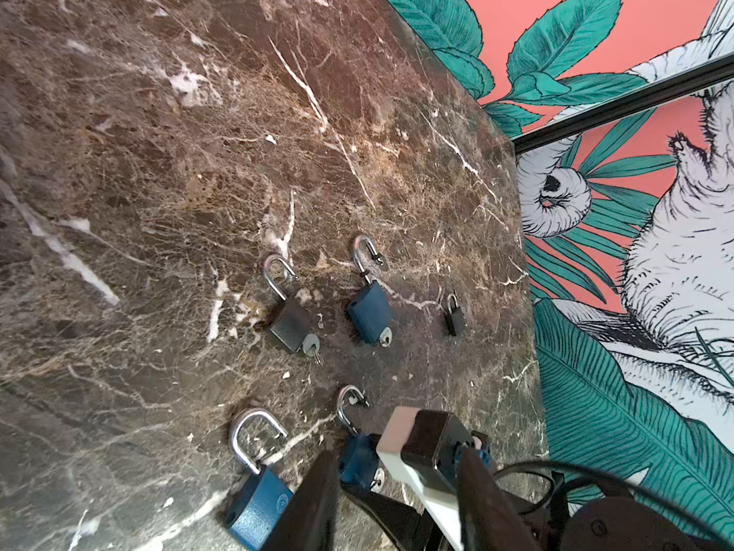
Query: Can you estimate how far the point at x=45, y=372 is from the point at x=90, y=97? Give it in centimetres.
Result: about 13.8 centimetres
Query: Is the distance from the camera to the point at x=339, y=432 smaller than the distance from the camera to the point at x=87, y=457? Reply YES or NO.
Result: NO
Query: Find the distance between the point at x=170, y=48 and the camera. Give it in centimetres.
Result: about 23.8 centimetres
Query: Which has the larger distance to the camera, the point at x=322, y=170 or the point at x=700, y=252?
Result: the point at x=700, y=252
